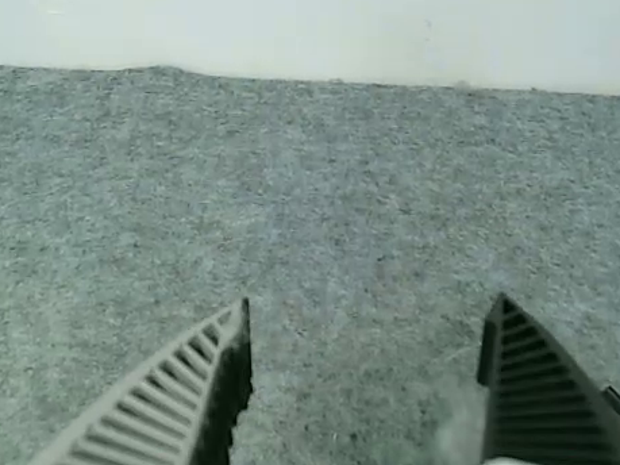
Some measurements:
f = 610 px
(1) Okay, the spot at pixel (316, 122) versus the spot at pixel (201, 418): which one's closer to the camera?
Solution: The spot at pixel (201, 418) is in front.
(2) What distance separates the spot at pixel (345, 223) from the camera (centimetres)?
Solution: It's 30.1 centimetres away.
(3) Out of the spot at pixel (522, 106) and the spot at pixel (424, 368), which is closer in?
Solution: The spot at pixel (424, 368) is in front.
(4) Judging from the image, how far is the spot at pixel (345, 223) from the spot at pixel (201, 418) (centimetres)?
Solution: It comes to 21.3 centimetres.
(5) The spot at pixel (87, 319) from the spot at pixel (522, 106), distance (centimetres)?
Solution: Best guess: 27.1 centimetres.
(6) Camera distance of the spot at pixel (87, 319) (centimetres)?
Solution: 26.0 centimetres.
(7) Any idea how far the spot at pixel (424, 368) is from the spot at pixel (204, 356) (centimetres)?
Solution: About 16.4 centimetres.
